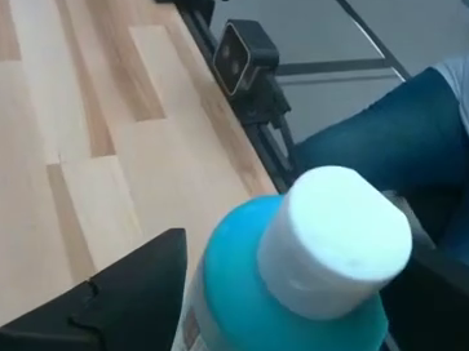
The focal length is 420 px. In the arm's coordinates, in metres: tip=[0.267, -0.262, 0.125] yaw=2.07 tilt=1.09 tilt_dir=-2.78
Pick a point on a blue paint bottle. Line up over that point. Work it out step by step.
Blue paint bottle: at (274, 319)
Spot straight below the gripper: (289, 248)
Error right in the picture ~ -0.006 m
Error up in the picture ~ -0.021 m
Picture right, in the arm's axes = (cos(yaw), sin(yaw)) = (cos(2.07), sin(2.07)) = (-0.479, 0.878)
Picture up, in the arm's axes = (-sin(yaw), cos(yaw)) = (-0.878, -0.479)
Move = error right * picture right + error up * picture up = -0.006 * (-0.479, 0.878) + (-0.021) * (-0.878, -0.479) = (0.021, 0.005) m
New position = tip + move = (0.267, -0.262) + (0.021, 0.005) = (0.288, -0.257) m
Distance to move = sqrt(0.021**2 + 0.005**2) = 0.022 m
Lined up before moving (within 0.02 m)? 0.022 >= 0.02, so no
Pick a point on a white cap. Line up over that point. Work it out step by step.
White cap: at (337, 226)
Spot straight below the gripper: (289, 248)
Error right in the picture ~ 0.000 m
Error up in the picture ~ -0.010 m (measured parallel to the ground, though from here the point appears above the landing spot)
Picture right, in the arm's axes = (cos(yaw), sin(yaw)) = (cos(2.07), sin(2.07)) = (-0.479, 0.878)
Picture up, in the arm's axes = (-sin(yaw), cos(yaw)) = (-0.878, -0.479)
Move = error right * picture right + error up * picture up = 0.000 * (-0.479, 0.878) + (-0.010) * (-0.878, -0.479) = (0.009, 0.005) m
New position = tip + move = (0.267, -0.262) + (0.009, 0.005) = (0.276, -0.257) m
Distance to move = sqrt(0.009**2 + 0.005**2) = 0.010 m
Lined up before moving (within 0.02 m)? 0.010 < 0.02, so yes
